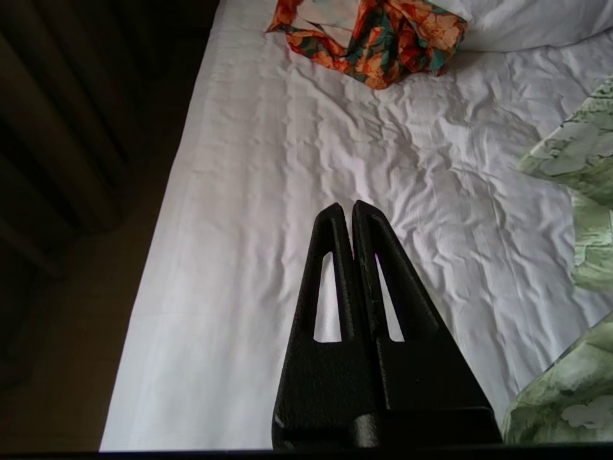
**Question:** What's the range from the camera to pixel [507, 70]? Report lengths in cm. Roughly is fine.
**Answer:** The depth is 91 cm.

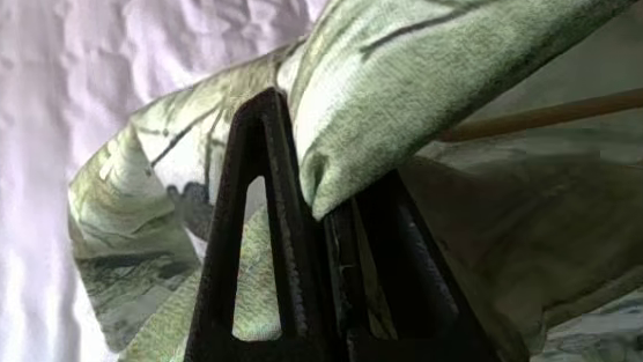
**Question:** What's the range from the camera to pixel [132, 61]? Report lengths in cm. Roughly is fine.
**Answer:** The depth is 72 cm.

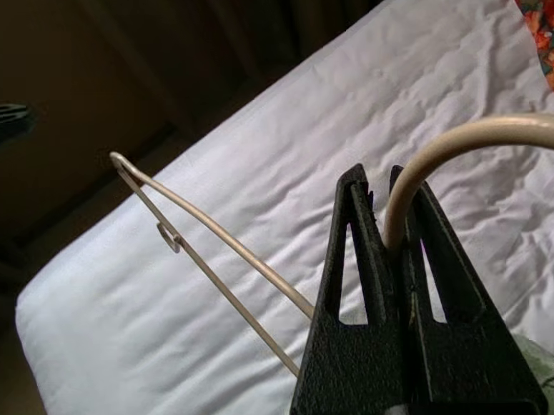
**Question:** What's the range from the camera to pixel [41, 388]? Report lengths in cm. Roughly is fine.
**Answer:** The depth is 74 cm.

